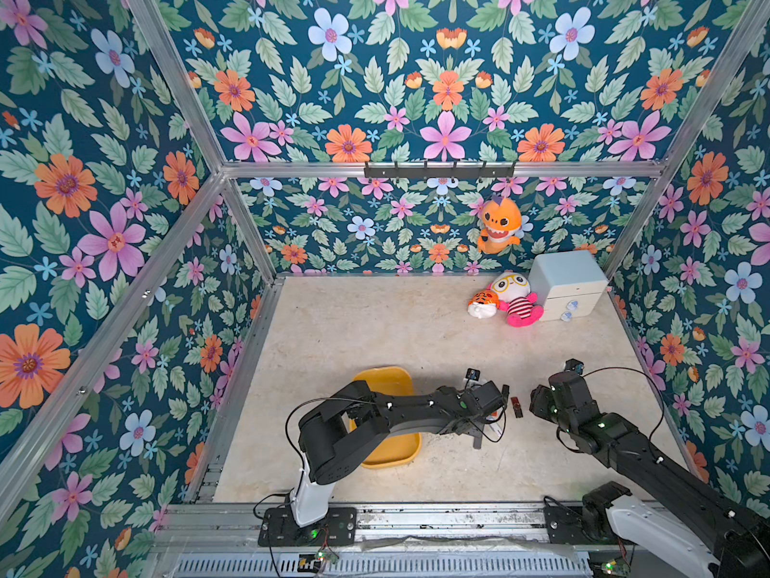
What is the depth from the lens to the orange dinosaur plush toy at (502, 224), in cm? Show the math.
True span ≈ 10.5 cm
Edge pixels: (483, 224), (521, 224)
Apparent span = 521 − 483 = 38 px
Focal length ≈ 350 px
Depth = focal length × true span ÷ apparent span = 350 × 10.5 ÷ 38 = 96.7 cm
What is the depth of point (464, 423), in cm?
64.6
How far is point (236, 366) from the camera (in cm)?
106.2
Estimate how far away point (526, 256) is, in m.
1.21
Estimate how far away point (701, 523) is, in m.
0.46
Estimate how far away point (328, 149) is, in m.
0.92
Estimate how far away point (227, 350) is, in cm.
103.7
